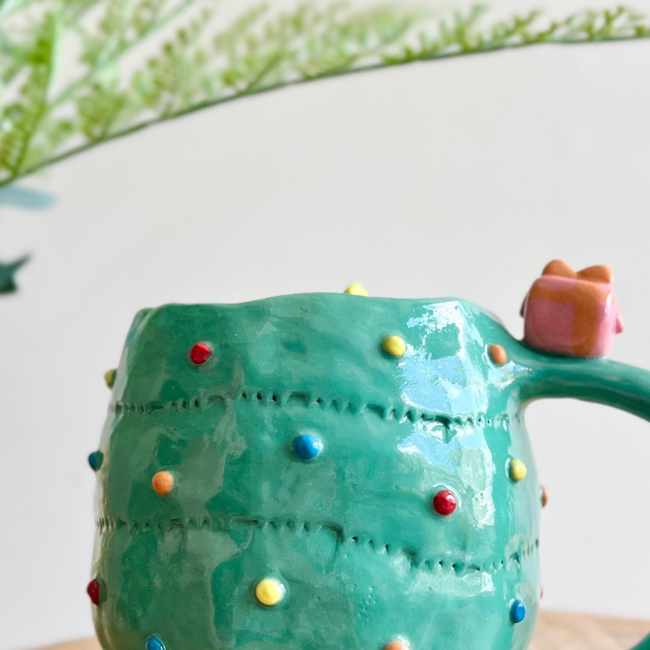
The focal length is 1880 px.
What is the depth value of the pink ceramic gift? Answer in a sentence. By my estimate, the pink ceramic gift is 397mm from the camera.
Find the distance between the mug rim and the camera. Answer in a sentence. The camera's distance to the mug rim comes out to 378mm.
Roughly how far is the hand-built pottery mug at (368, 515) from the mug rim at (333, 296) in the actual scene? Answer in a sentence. The segment joining the hand-built pottery mug at (368, 515) and the mug rim at (333, 296) has a length of 45mm.
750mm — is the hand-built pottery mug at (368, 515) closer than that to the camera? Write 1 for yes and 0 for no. 1
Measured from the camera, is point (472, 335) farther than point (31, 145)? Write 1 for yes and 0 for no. 0
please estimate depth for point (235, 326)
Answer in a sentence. Relative to the camera, point (235, 326) sits at a depth of 378mm.
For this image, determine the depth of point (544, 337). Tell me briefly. Along the camera's viewing axis, point (544, 337) is 400mm out.
